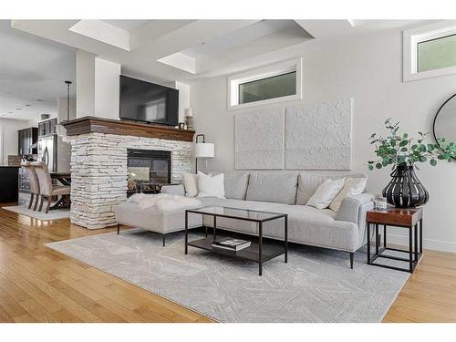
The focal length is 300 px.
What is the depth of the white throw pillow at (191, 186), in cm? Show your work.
Endpoints: (189, 172), (191, 197)
True size ~ 37.0 cm
Size in the image = sqrt((191 - 189)**2 + (197 - 172)**2) = 25 px
Depth = focal length * true size / size in the image = 300 * 37.0 / 25 = 444.0 cm
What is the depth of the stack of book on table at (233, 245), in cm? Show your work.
Endpoints: (213, 241), (249, 246)
True size ~ 33.5 cm
Size in the image = sqrt((249 - 213)**2 + (246 - 241)**2) = 36 px
Depth = focal length * true size / size in the image = 300 * 33.5 / 36 = 279.2 cm
